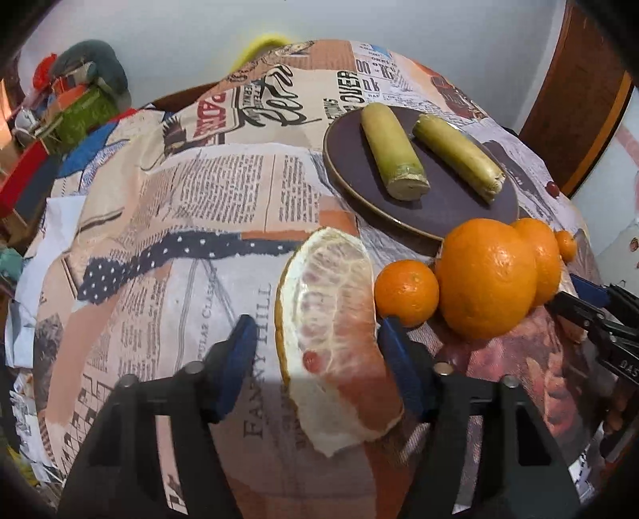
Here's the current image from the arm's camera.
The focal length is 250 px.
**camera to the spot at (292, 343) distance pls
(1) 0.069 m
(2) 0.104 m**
2

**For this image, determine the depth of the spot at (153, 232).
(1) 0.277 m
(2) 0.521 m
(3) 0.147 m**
3

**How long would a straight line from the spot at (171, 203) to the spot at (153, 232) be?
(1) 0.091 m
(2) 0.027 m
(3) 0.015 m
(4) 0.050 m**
2

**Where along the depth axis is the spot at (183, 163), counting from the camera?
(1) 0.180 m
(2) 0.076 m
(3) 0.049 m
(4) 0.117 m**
1

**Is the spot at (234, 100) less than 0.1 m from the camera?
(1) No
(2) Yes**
1

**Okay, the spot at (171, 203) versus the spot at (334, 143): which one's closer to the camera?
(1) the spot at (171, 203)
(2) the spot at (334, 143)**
1

